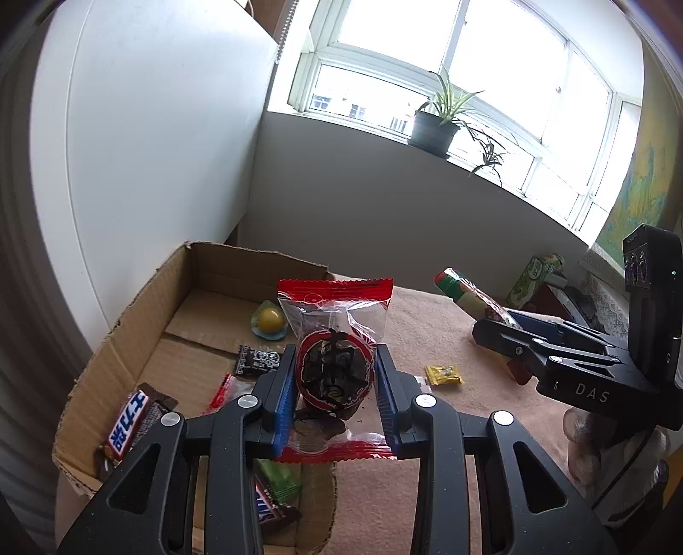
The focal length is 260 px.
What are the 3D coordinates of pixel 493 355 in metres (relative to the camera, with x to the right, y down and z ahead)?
(0.222, 0.101, 0.313)

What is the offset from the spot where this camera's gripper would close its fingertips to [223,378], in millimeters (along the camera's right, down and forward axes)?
(-98, 48, 74)

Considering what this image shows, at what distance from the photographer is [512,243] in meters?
0.849

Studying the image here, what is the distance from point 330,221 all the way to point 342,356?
2.379ft

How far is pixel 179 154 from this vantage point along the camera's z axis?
0.893 ft

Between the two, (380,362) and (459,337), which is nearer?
(380,362)

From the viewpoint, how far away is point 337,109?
122.5 centimetres

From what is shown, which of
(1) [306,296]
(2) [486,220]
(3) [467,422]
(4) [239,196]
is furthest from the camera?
(2) [486,220]

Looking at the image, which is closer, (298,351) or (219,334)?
(298,351)

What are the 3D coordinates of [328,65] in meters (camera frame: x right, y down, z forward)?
(-0.045, -1.171, 1.052)

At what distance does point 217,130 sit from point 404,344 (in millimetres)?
449

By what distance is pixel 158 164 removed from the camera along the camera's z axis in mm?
233

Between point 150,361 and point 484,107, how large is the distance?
71.30 inches

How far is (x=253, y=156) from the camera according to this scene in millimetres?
658

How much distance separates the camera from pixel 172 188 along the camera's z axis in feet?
0.939

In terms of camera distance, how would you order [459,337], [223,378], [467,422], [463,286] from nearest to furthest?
[467,422] < [463,286] < [223,378] < [459,337]

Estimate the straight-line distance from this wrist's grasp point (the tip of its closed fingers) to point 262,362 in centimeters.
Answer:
11.4

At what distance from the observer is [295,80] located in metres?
1.033

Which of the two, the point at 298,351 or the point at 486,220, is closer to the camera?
the point at 298,351

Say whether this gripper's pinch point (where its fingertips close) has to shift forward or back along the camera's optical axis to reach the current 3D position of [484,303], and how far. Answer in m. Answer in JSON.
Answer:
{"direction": "forward", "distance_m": 0.024}

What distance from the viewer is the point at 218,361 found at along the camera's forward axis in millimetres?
216

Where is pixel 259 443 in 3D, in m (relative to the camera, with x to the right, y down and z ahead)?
(-0.023, 0.047, 0.064)

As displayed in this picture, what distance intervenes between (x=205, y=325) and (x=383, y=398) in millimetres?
215

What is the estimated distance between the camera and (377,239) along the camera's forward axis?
0.833 m

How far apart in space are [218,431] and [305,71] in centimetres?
149.2

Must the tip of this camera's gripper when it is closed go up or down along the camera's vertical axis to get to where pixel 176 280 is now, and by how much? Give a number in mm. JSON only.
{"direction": "up", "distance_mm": 38}

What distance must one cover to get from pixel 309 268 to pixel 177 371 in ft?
0.544
